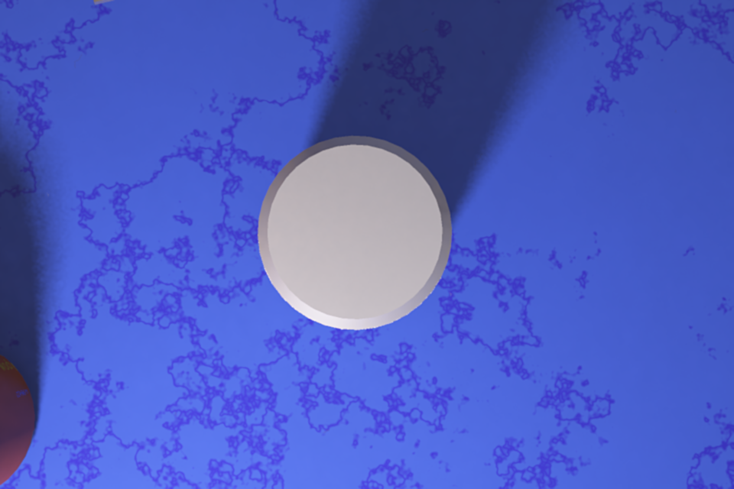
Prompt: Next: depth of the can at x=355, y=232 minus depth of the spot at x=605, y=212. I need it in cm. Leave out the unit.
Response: -11.2

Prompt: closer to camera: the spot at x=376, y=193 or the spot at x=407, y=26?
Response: spot at x=376, y=193

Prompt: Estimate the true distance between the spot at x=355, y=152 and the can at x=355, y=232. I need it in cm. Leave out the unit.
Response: 3.0

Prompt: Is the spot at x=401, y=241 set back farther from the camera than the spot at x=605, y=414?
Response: nope

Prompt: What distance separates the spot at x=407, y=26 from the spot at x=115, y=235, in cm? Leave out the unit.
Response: 17.6

